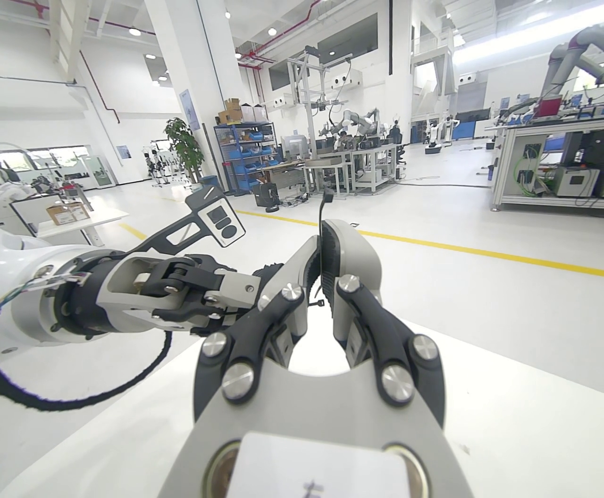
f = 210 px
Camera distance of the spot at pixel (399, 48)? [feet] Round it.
18
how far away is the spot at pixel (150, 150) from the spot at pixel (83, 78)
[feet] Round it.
6
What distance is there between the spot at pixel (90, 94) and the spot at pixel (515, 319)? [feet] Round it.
29
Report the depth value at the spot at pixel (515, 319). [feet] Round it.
4
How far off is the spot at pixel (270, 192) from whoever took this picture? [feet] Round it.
13
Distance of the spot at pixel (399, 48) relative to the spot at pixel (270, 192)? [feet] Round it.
17
